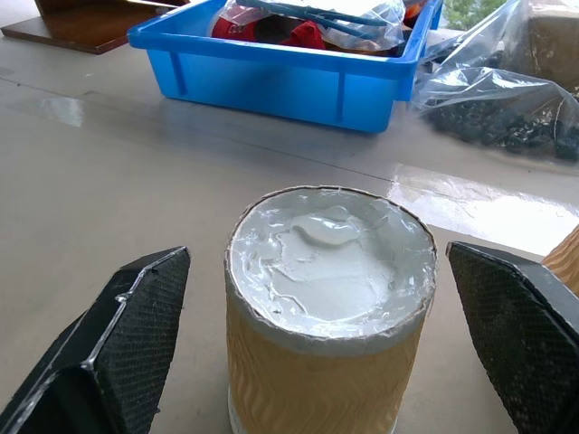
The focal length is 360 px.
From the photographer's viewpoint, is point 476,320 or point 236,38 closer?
point 476,320

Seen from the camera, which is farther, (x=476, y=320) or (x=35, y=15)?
(x=35, y=15)

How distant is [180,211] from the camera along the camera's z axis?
8.43 inches

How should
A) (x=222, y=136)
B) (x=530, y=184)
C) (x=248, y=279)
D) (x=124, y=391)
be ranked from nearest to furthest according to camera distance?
(x=124, y=391) < (x=248, y=279) < (x=530, y=184) < (x=222, y=136)

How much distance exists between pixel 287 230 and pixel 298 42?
0.23m

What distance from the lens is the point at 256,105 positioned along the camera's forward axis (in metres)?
0.30

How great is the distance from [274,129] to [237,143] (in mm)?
36

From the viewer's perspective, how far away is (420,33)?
0.856 feet

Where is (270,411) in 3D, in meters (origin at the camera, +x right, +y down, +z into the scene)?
(-0.003, 0.050, 0.091)

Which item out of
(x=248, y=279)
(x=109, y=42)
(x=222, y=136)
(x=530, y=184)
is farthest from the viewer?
(x=109, y=42)

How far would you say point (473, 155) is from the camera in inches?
10.06

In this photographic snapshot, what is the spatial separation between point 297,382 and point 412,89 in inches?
9.75

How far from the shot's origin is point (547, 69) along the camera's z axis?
27.0cm

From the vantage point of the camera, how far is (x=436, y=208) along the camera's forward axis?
0.22m

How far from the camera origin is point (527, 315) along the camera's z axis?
0.07m

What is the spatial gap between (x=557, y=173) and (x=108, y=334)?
0.28 meters

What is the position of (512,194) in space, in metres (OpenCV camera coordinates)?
(0.144, -0.014, 0.223)

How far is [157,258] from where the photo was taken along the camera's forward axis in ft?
0.27

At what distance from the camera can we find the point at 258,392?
3.56 inches

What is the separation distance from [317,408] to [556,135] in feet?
0.90

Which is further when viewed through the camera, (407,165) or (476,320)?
(407,165)

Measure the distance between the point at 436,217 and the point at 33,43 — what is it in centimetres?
51.3

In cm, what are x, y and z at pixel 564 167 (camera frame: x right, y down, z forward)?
(19.3, -3.4, 24.3)
